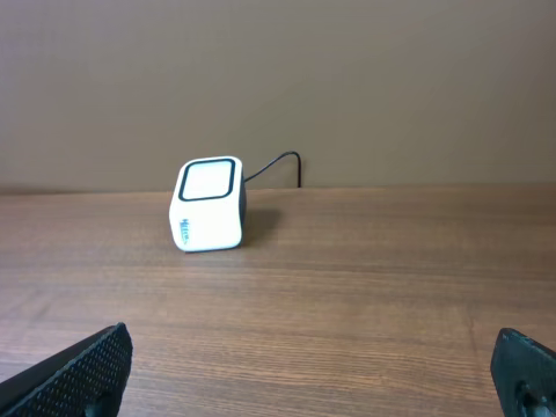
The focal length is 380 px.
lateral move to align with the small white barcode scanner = 133mm left
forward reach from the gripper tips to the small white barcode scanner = 359mm
